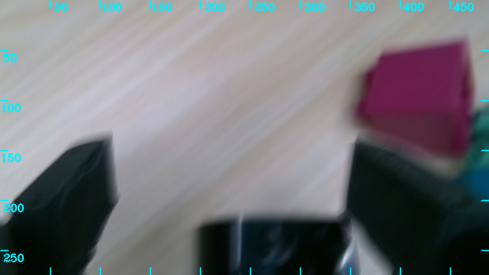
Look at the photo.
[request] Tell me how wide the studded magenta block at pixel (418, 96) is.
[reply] 4.5 cm
